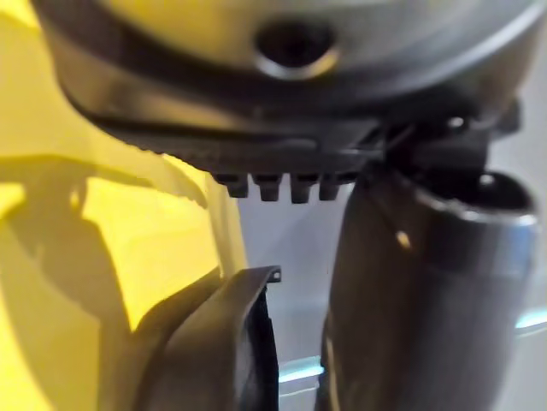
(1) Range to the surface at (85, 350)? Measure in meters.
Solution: I'd say 0.074 meters.
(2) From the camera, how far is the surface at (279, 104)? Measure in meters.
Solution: 0.049 meters or so.
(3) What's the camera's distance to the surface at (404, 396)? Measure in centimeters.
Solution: That's 6.0 centimeters.
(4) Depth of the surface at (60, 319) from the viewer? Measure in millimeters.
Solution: That's 70 millimeters.
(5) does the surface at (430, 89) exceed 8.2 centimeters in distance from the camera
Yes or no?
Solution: no
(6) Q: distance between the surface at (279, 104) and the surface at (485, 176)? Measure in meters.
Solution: approx 0.052 meters
